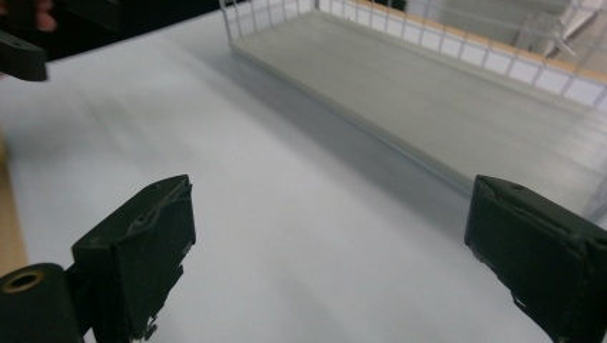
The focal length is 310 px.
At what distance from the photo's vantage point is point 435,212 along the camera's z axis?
0.223 metres

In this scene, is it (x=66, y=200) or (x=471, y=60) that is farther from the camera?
(x=471, y=60)

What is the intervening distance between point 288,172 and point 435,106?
0.485 ft

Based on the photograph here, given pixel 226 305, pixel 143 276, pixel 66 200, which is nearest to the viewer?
pixel 143 276

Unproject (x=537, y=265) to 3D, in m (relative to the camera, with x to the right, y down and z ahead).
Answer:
(0.051, 0.021, 0.068)

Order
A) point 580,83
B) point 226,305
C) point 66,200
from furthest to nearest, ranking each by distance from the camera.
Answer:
point 580,83 > point 66,200 > point 226,305

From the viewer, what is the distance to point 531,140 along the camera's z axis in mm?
246

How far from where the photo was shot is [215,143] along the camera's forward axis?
28.8 cm

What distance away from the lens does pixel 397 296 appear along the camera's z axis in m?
0.186

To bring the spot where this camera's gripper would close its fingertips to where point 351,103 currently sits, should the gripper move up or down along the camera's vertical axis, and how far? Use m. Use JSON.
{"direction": "up", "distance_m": 0.070}

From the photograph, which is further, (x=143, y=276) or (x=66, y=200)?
(x=66, y=200)

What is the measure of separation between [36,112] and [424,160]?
40.1 cm

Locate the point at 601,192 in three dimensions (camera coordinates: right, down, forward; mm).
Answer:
(198, 14, 205)

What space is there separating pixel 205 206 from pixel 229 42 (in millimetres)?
249

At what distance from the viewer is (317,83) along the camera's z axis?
320 mm

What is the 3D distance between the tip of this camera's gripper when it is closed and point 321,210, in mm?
121

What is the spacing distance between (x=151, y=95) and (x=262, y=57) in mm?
133

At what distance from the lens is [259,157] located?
0.893 feet

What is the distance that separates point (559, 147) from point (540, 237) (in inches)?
9.00

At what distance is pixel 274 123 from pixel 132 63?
237 mm

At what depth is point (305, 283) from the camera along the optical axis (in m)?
0.195

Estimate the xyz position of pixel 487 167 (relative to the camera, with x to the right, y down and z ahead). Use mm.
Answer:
(136, -2, 228)

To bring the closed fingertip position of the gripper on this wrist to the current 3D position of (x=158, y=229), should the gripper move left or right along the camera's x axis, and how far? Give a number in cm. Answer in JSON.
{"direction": "left", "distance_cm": 4.2}

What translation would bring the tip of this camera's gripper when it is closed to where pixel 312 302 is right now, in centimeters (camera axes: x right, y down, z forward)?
(-0.3, 7.2, 7.4)

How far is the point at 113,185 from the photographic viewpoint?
0.260m

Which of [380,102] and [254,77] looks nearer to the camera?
[380,102]

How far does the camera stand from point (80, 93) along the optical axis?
1.176ft
